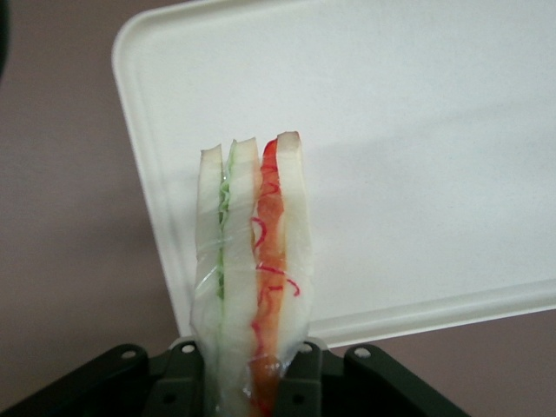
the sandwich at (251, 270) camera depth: 4.9 in
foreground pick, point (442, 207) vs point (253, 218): point (253, 218)
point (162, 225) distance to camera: 10.3 in
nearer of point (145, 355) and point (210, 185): point (145, 355)
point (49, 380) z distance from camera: 11.3 in
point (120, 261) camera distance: 10.6 in
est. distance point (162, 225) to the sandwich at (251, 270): 6.2 in
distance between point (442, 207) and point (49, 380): 14.0 in
